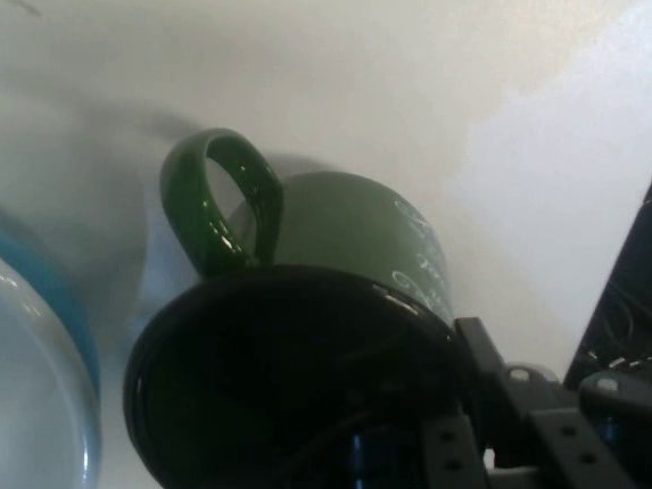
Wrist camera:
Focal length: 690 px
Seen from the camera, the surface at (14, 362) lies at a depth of 27.7 cm.
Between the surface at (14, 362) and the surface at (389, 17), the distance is 19.7 cm.
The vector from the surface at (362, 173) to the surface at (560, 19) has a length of 8.9 cm.
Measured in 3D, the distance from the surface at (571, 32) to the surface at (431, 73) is 5.2 cm.
